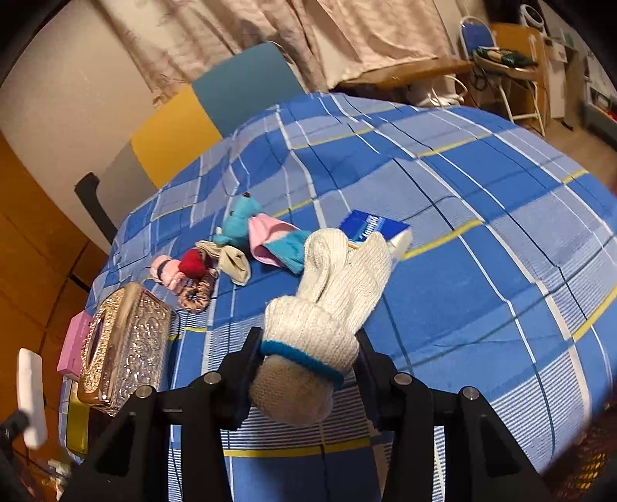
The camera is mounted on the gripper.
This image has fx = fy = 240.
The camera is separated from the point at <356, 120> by 45.6 cm.
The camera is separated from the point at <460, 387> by 13.1 cm.
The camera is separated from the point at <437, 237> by 21.6 cm.
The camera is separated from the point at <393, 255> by 20.5 cm.
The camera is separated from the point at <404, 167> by 29.5 cm.
